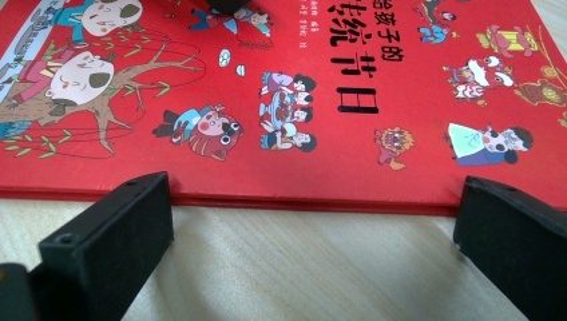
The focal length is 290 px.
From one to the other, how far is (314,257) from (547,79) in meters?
0.122

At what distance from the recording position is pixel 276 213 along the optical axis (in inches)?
3.64

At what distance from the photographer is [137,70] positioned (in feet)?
0.399

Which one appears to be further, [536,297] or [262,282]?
[262,282]

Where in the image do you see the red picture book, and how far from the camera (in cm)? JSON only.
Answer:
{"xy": [321, 80], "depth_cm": 11.8}

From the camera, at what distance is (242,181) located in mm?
94

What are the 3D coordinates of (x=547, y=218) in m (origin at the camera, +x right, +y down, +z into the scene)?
(0.057, 0.013, 0.062)

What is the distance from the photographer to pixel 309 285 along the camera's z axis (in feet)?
0.314

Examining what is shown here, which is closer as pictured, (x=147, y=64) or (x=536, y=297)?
(x=536, y=297)

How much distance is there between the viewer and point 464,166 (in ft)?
0.315

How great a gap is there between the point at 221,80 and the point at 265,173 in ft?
0.155

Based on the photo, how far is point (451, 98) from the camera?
11.3 cm

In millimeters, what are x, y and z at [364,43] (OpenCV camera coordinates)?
(37, -54, 133)

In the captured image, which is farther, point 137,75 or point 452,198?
point 137,75

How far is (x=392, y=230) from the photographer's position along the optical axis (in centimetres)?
8.9

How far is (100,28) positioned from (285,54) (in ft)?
0.299

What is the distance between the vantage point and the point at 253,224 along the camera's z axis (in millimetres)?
91

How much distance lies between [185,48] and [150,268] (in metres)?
0.097
